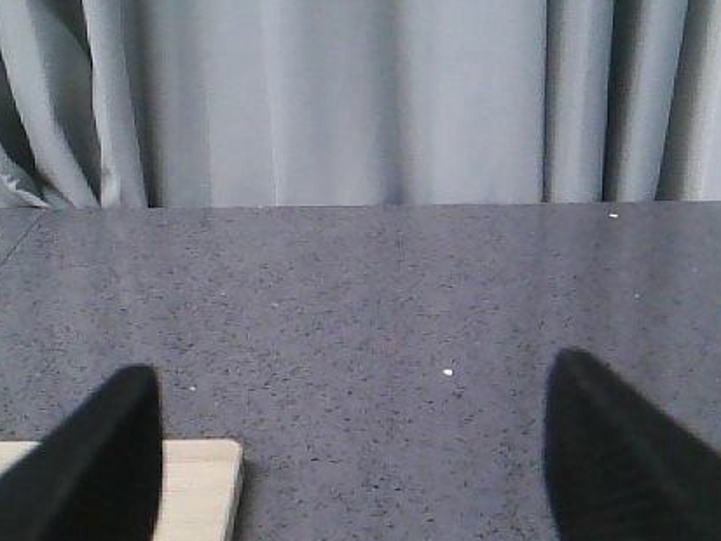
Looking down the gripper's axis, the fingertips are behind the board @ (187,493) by 23.0 cm.
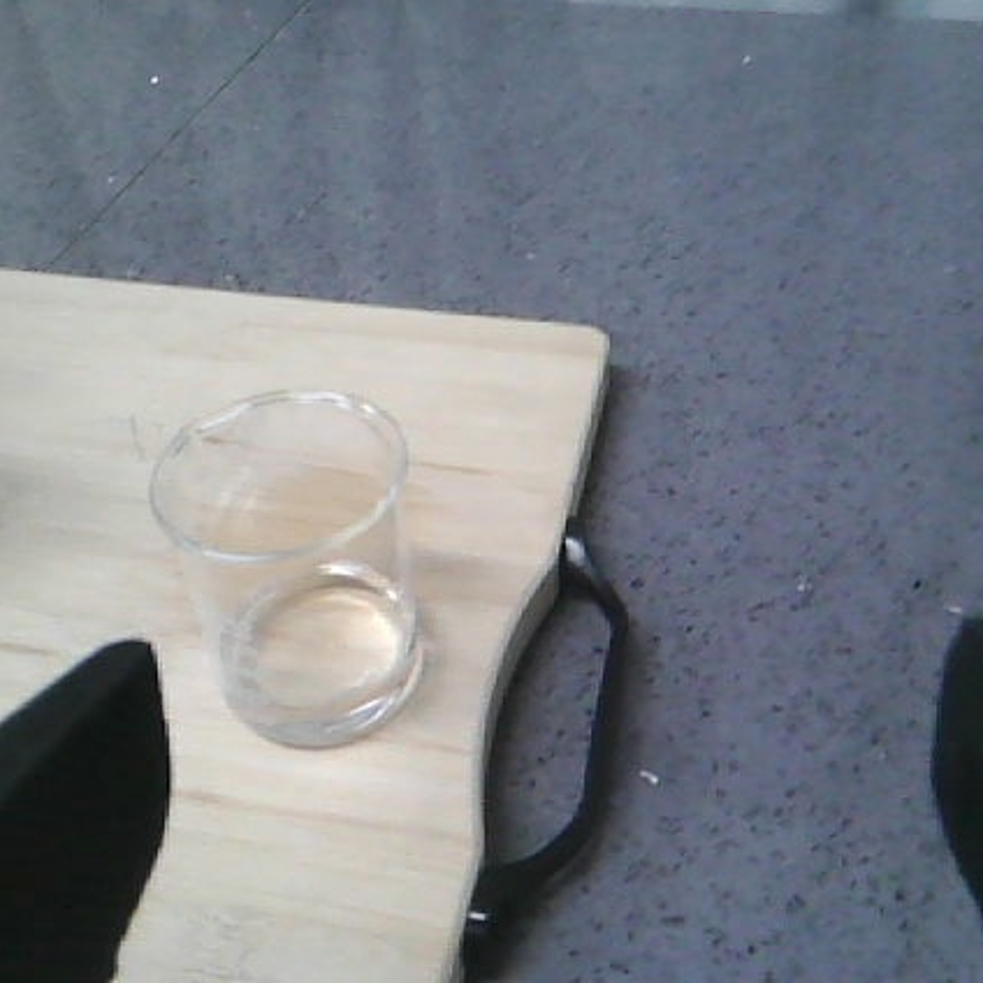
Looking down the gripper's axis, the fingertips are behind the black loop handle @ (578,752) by 11.7 cm.
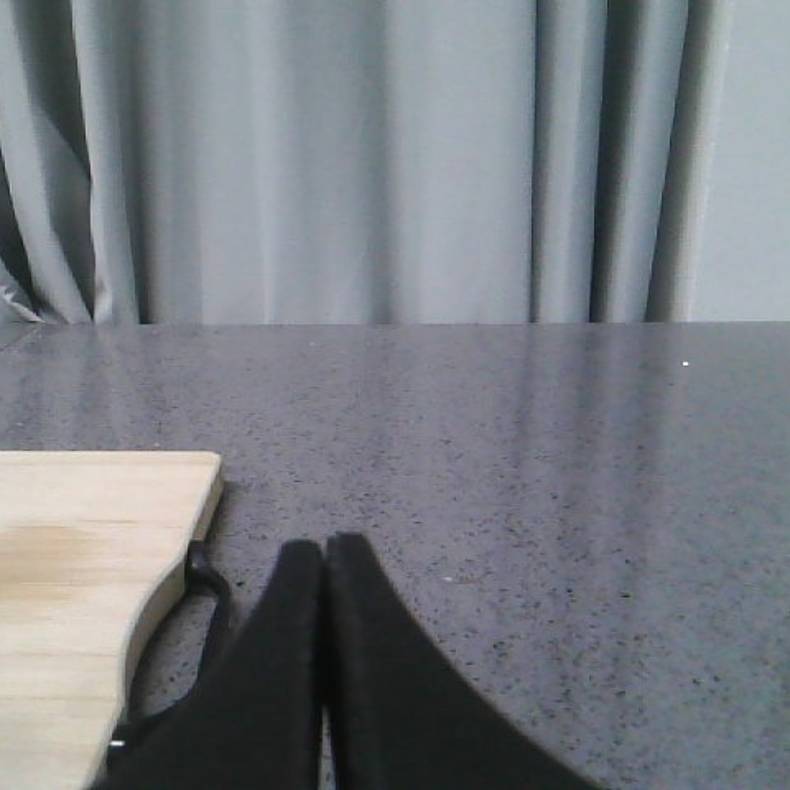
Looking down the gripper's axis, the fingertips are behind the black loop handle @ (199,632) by 14.0 cm.
